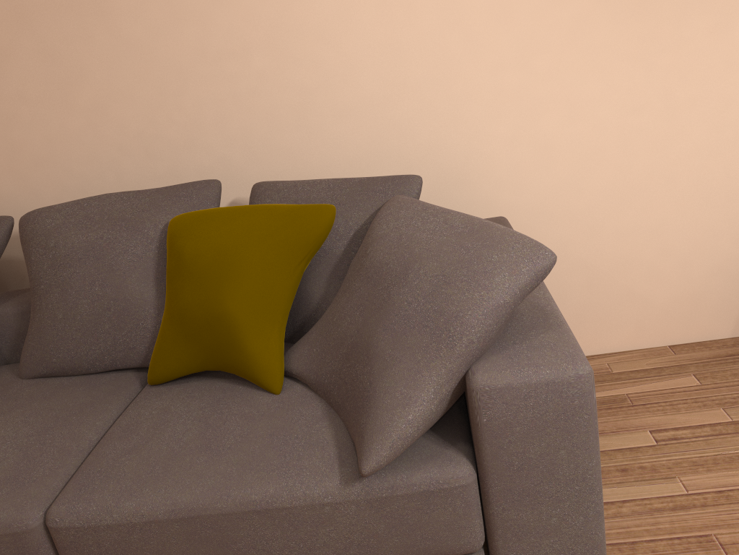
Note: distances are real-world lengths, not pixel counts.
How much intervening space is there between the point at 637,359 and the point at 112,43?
2520mm

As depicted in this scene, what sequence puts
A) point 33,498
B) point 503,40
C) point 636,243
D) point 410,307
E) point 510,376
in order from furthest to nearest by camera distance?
1. point 636,243
2. point 503,40
3. point 33,498
4. point 410,307
5. point 510,376

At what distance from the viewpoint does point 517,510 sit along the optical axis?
55.5 inches

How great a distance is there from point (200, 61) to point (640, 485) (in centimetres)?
220

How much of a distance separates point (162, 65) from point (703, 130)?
2143mm

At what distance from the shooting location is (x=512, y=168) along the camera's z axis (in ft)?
8.50

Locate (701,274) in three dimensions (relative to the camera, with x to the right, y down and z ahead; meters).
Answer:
(1.40, -0.01, 2.70)

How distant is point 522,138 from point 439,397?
4.94ft

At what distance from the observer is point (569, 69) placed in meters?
2.45

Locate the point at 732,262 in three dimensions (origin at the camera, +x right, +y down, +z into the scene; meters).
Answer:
(1.52, -0.06, 2.67)

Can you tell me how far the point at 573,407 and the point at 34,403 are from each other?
1.64 m

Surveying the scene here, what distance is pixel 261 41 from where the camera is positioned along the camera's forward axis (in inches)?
97.9

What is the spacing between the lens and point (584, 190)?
2606 mm

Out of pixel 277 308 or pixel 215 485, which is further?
pixel 277 308

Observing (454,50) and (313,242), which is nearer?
(313,242)

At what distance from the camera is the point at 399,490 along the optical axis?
1.40m

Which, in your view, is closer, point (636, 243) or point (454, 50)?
point (454, 50)

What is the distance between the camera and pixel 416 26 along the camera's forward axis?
2.43 m

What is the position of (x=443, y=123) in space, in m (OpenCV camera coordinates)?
(0.29, -0.61, 2.55)

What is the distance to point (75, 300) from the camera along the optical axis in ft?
6.94

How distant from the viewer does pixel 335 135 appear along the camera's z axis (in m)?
2.59

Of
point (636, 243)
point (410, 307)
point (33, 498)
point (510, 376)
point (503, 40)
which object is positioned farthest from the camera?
point (636, 243)

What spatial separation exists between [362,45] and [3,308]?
1.71m
